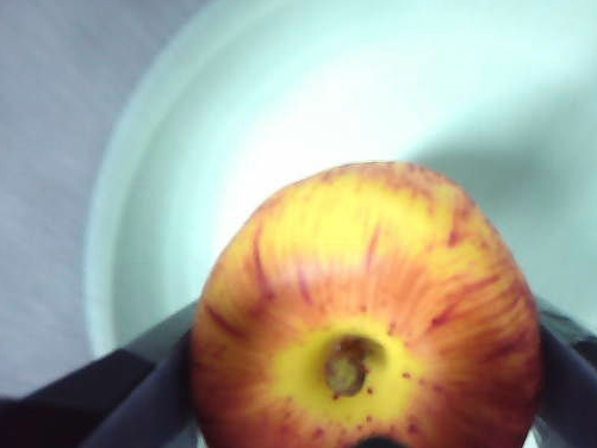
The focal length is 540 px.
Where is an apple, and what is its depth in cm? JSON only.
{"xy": [366, 308], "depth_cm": 9.4}
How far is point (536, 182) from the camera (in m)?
0.17
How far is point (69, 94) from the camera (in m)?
0.20
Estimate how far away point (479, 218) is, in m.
0.11
